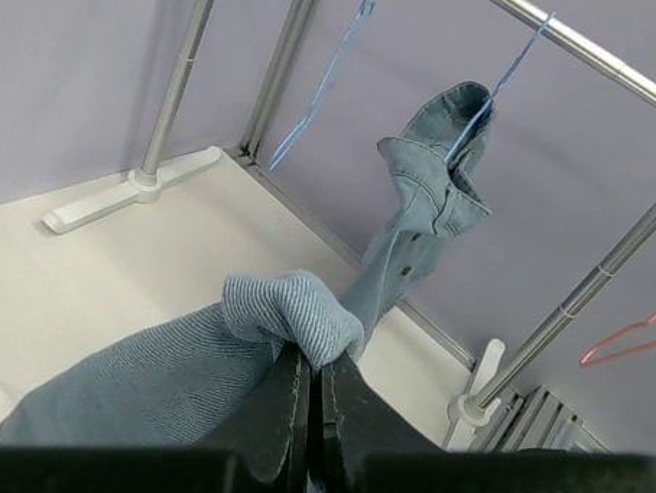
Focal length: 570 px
<question>What's the depth of the denim skirt @ (x=174, y=369) in this frame, in centimetres?</question>
<answer>15.6</answer>
<question>What's the camera's distance to the white counter @ (x=0, y=281), in centimetres?</question>
<answer>71.0</answer>
<question>Estimate the camera's range to the surface at (x=422, y=193). I need it in centimetres.</question>
<answer>54.7</answer>
<question>Less than 90 centimetres between the lens and the rail @ (x=594, y=46)? True or false?</question>
<answer>True</answer>
